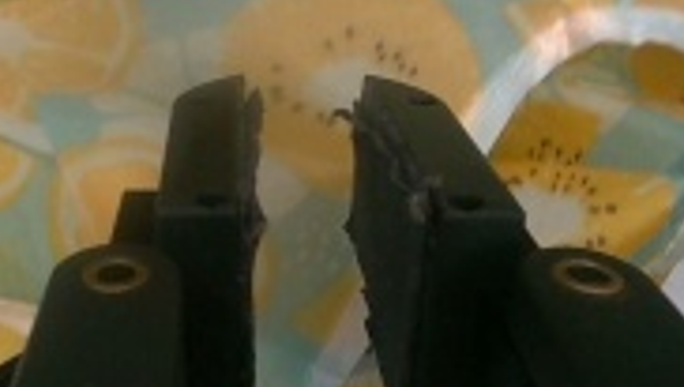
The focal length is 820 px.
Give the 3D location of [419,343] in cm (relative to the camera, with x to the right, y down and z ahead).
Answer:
(0.7, 1.4, 8.3)

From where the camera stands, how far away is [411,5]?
0.151 meters

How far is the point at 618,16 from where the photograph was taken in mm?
159

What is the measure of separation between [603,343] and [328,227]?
7.6 centimetres

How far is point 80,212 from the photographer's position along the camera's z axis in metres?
0.128

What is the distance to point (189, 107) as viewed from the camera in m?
0.096

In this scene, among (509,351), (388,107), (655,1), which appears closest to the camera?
(509,351)

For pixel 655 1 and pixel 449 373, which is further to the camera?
pixel 655 1

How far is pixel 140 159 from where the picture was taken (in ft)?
0.426

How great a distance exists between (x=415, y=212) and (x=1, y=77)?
0.312 feet

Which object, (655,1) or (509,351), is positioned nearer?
(509,351)

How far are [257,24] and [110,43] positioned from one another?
2.8cm

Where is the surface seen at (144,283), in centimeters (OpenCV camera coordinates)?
(-1.7, 0.8, 7.0)

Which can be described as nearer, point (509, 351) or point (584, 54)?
point (509, 351)

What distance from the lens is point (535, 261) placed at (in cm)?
7.8

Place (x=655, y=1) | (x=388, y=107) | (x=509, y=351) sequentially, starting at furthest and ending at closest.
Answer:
(x=655, y=1) > (x=388, y=107) > (x=509, y=351)

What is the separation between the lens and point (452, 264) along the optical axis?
0.262 ft

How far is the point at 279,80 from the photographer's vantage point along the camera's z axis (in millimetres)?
147

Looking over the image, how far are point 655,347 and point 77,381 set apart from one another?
1.74 inches

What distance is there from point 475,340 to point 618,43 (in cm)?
9.4

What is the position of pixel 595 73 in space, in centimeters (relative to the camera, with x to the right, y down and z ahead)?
(5.1, -2.5, 17.5)

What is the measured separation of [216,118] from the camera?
93 millimetres

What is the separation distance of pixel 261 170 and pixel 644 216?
7.2 centimetres
